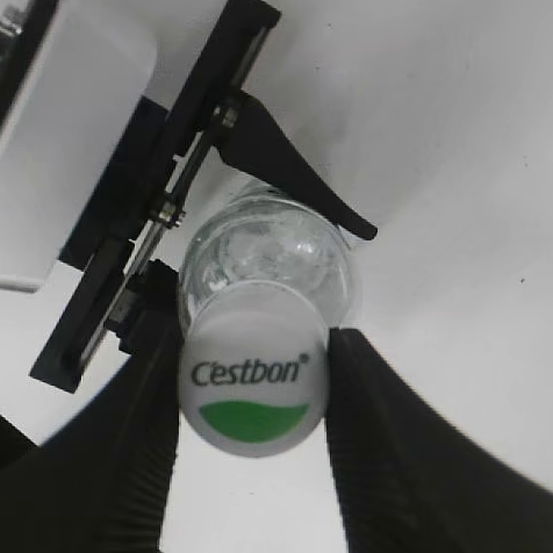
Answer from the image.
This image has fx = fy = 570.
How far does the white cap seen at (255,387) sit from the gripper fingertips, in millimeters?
13 millimeters
